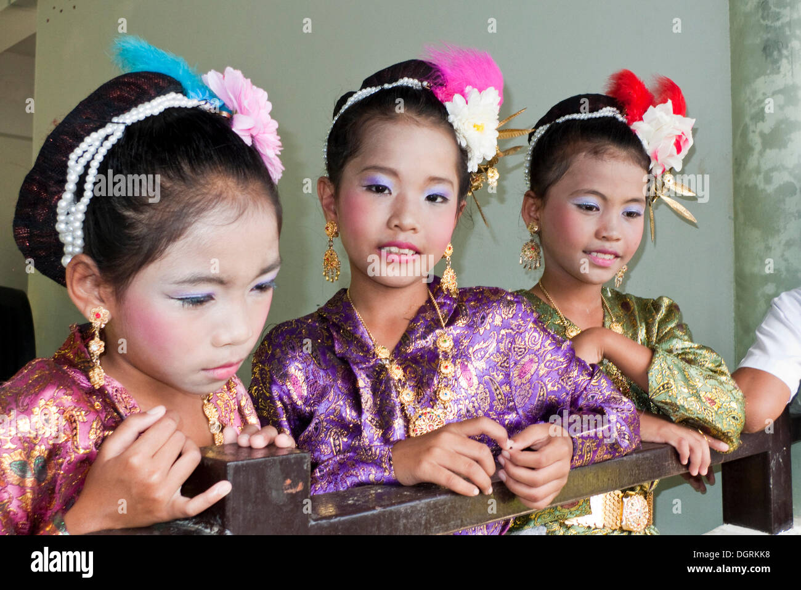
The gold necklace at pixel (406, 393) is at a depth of 108 cm.
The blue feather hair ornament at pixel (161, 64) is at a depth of 94 cm.
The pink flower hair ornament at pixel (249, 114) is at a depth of 96 cm.
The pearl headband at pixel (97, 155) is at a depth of 87 cm.
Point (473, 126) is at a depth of 111 cm.
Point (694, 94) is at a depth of 151 cm.
